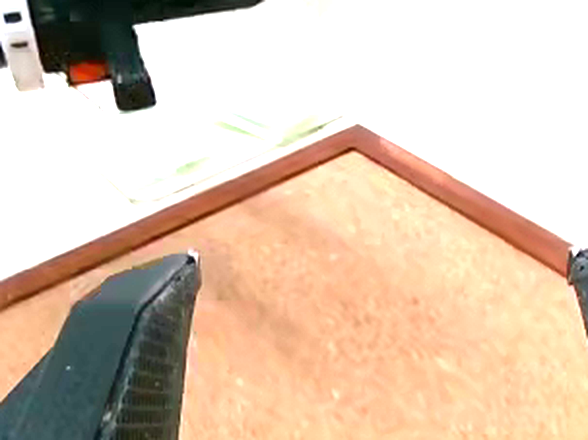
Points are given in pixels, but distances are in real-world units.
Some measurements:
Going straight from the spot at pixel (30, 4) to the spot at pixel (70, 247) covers 14 centimetres.
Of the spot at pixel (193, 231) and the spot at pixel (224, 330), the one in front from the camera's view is the spot at pixel (224, 330).
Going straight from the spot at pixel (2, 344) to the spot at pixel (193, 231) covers 10 centimetres.
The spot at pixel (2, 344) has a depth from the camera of 30 centimetres.
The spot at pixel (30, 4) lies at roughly 25 centimetres from the camera.
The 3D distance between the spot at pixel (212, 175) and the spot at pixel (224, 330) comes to 13 centimetres.
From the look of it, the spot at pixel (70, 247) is 36 centimetres from the camera.
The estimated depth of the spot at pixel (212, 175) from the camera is 41 centimetres.
